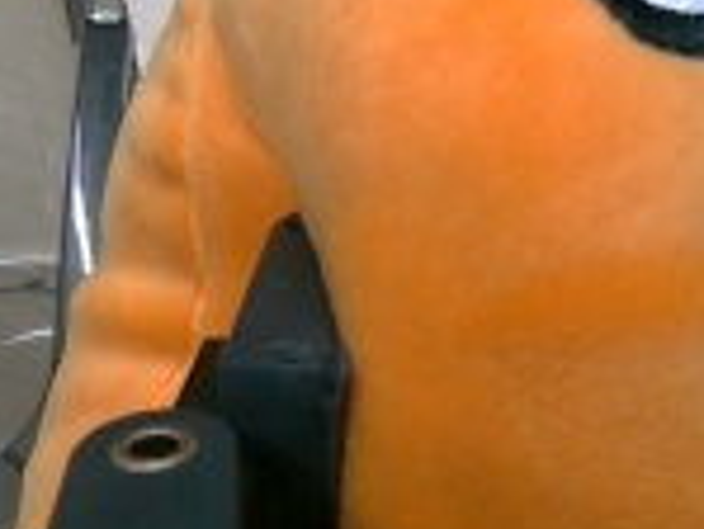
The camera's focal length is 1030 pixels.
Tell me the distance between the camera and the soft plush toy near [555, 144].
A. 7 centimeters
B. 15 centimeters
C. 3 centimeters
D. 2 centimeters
A
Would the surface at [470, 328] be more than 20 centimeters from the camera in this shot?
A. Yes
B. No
B
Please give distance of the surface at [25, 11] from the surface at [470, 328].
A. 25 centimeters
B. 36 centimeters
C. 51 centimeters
A
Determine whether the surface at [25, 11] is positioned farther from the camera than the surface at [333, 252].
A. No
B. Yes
B
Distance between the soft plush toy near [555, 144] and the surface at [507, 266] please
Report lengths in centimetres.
1 centimeter
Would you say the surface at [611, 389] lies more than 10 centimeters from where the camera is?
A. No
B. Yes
A
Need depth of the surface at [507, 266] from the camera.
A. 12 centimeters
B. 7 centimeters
B
